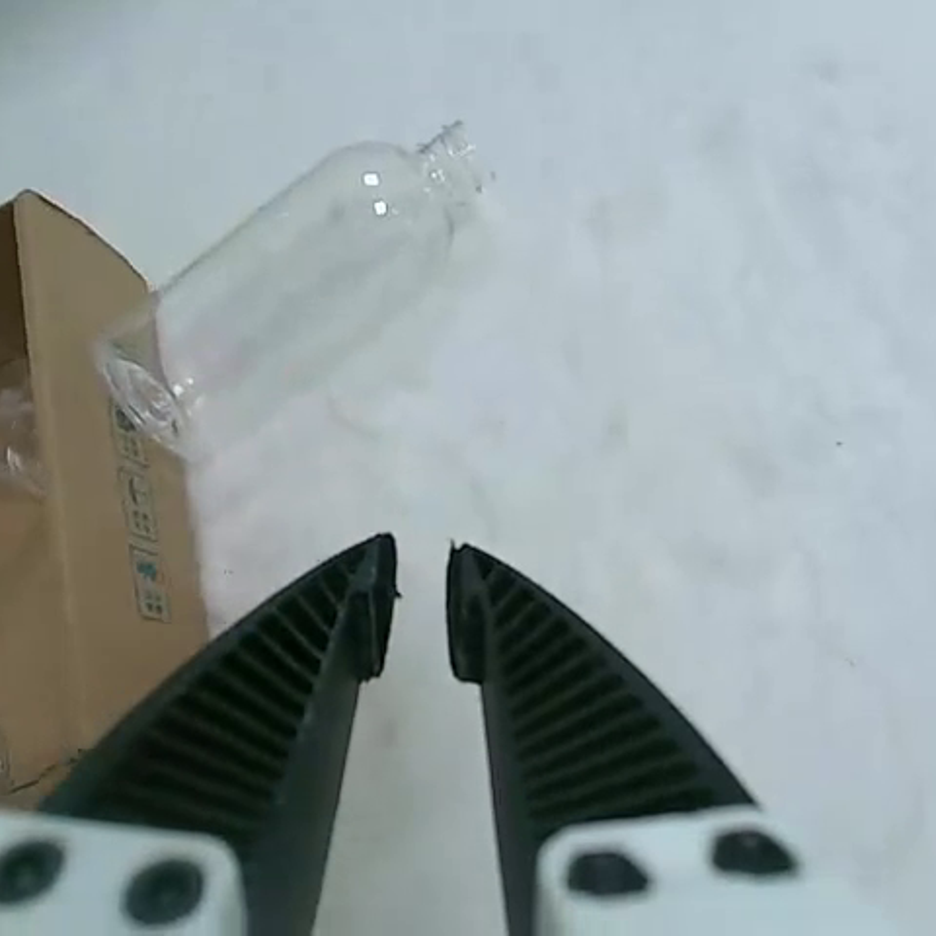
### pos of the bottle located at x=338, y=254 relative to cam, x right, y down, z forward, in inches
[-1.5, -2.6, 10.7]

